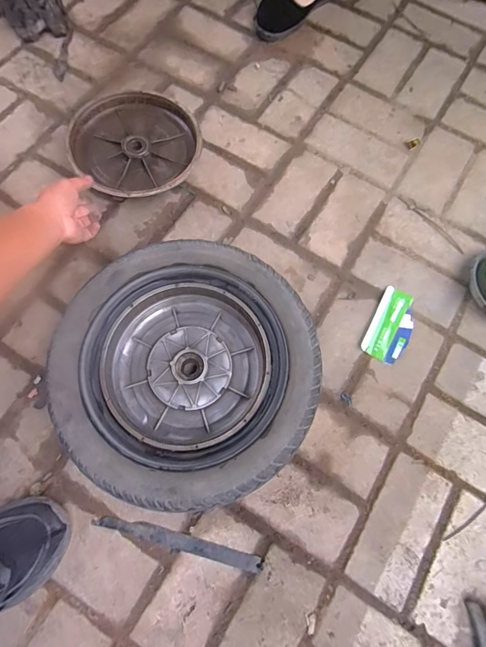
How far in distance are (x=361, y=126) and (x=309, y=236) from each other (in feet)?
0.885

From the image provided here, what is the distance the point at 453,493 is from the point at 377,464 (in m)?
0.111

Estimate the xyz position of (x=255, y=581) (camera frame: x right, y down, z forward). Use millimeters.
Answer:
(16, 340, 472)

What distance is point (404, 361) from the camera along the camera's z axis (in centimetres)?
55.9

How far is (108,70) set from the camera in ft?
2.367

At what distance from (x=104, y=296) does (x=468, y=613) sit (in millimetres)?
627

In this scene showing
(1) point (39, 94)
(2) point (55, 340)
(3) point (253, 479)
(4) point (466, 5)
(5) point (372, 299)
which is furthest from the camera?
(4) point (466, 5)

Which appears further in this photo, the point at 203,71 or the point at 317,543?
the point at 203,71

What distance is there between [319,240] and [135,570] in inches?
22.14

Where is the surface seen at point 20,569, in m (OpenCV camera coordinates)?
(-0.262, 0.290, 0.422)

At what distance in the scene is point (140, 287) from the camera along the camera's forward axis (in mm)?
507

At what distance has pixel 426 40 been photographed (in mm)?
760

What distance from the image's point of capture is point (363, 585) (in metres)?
0.472

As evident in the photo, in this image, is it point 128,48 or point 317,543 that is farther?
point 128,48

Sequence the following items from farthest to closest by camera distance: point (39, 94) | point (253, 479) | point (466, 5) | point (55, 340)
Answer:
point (466, 5) → point (39, 94) → point (55, 340) → point (253, 479)

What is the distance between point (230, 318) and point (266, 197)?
24.6 cm

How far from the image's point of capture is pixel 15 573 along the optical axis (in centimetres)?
41.9

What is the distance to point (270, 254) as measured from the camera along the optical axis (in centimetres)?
61.5

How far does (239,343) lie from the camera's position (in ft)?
1.755

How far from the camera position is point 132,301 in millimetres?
506

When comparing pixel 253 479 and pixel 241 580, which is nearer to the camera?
pixel 253 479

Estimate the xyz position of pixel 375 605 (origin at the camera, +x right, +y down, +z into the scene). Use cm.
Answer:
(17.1, 36.6, 46.5)

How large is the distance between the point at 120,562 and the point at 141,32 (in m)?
0.972
